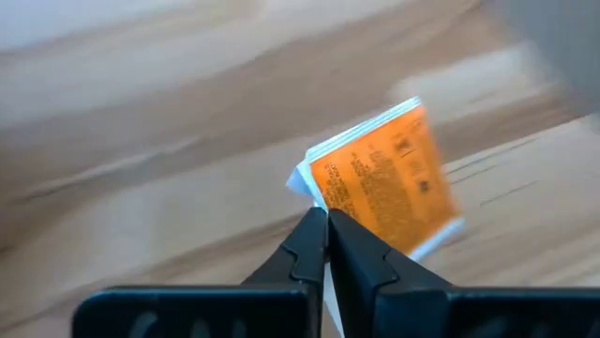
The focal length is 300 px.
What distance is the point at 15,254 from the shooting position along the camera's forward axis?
0.121 m

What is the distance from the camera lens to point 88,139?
0.125 m

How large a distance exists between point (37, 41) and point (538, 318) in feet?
0.577

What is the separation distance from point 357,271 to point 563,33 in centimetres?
17.8

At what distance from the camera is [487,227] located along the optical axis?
152 millimetres

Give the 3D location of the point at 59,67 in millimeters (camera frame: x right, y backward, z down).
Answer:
(-100, -123, -43)

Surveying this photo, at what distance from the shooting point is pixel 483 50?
0.494ft

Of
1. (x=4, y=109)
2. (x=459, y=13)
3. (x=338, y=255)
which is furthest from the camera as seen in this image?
(x=459, y=13)

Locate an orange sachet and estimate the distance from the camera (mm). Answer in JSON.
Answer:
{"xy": [389, 178], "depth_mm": 112}

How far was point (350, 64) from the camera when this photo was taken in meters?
0.141

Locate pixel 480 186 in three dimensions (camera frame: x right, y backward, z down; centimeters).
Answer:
(8.9, -15.1, 0.7)

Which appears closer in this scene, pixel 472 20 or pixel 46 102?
pixel 46 102

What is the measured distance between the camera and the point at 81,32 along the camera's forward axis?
0.408ft

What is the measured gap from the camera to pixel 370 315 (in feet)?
0.204

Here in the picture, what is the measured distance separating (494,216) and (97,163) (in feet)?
0.611

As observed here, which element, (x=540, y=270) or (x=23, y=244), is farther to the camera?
(x=540, y=270)

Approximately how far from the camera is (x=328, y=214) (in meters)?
0.100

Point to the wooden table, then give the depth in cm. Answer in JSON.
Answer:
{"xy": [142, 188], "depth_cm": 12.8}

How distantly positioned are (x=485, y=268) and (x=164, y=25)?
18.9 cm
